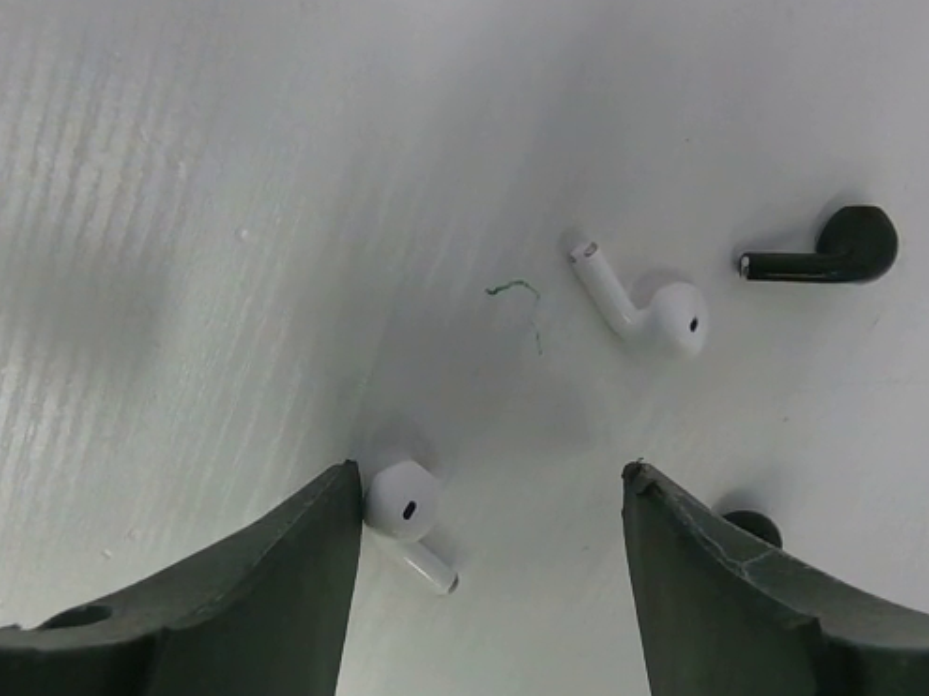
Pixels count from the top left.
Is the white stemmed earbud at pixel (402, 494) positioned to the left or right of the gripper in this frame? Left.
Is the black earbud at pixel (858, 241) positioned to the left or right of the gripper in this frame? Right.
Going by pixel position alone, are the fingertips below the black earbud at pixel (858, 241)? Yes.
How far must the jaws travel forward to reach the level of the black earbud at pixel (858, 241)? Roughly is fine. 0.04 m.
